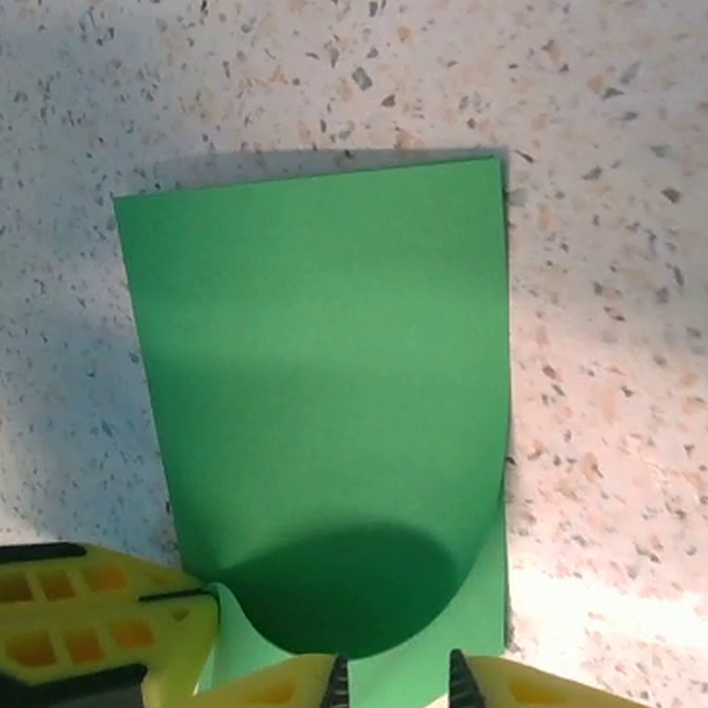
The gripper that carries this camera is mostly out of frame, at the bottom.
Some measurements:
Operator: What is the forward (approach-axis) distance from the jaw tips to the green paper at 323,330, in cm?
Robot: Approx. 8.8 cm.
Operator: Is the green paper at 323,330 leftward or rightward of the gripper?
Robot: Left.
